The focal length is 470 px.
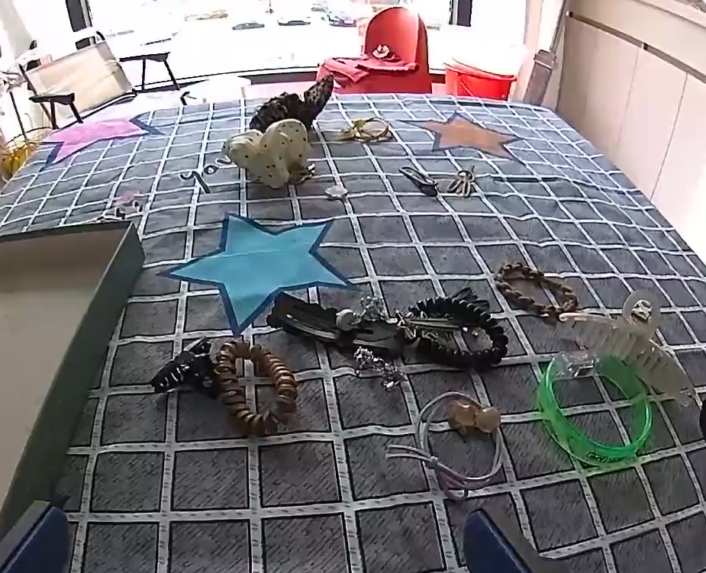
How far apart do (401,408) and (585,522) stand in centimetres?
11.7

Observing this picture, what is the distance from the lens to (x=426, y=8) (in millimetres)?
2004

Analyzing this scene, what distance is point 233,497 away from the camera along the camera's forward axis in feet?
0.652

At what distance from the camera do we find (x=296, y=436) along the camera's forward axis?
22.7 centimetres

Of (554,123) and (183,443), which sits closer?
(183,443)

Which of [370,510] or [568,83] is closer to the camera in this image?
[370,510]

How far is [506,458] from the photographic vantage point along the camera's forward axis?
0.735 feet

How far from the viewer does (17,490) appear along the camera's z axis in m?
0.158

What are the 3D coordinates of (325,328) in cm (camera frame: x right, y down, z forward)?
(-1.6, 2.5, 28.0)

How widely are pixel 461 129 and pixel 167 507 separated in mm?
533

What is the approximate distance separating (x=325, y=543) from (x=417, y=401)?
0.093m

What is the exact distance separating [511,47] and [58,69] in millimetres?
1842

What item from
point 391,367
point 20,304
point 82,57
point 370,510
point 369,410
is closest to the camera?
point 370,510

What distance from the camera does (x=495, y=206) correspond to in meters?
0.418

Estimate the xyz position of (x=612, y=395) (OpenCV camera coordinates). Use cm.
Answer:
(16.7, 6.0, 26.2)

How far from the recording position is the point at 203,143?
50.7 centimetres

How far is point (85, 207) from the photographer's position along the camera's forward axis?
0.399 metres

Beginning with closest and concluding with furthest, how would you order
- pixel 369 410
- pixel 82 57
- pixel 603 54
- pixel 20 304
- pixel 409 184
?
pixel 369 410 < pixel 20 304 < pixel 409 184 < pixel 82 57 < pixel 603 54

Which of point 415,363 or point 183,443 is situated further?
point 415,363

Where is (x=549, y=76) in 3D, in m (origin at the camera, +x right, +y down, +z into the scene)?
(0.944, -1.002, 1.926)

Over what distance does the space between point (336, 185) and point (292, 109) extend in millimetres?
134

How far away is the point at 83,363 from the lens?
0.763ft

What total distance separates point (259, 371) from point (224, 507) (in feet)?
0.274
